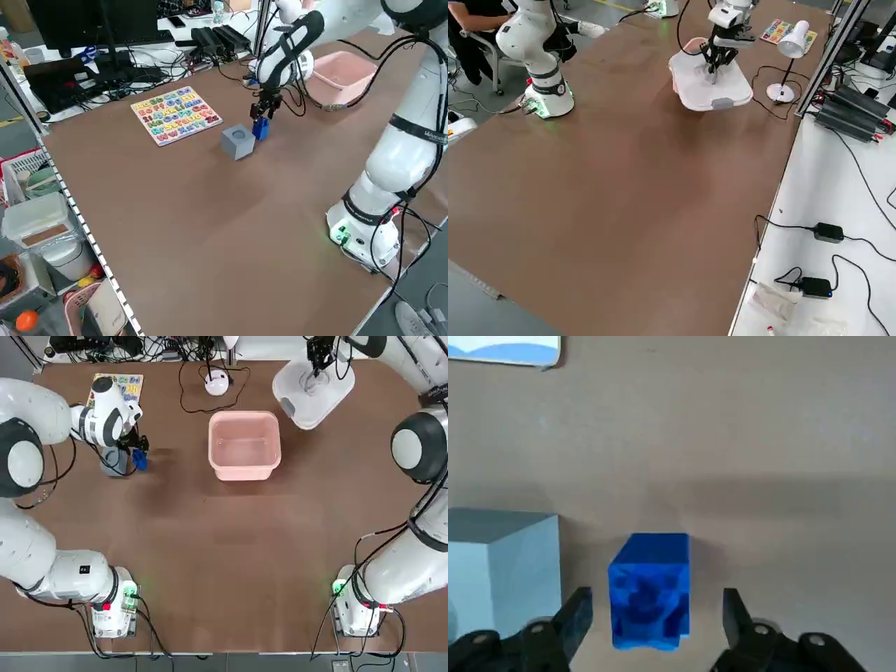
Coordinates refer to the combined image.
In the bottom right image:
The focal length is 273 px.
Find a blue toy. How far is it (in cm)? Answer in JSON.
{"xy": [649, 589], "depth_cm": 14.4}
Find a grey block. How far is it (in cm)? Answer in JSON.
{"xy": [505, 560], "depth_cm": 15.4}
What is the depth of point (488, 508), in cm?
21.5
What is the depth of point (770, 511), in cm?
20.7
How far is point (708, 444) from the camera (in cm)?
20.1
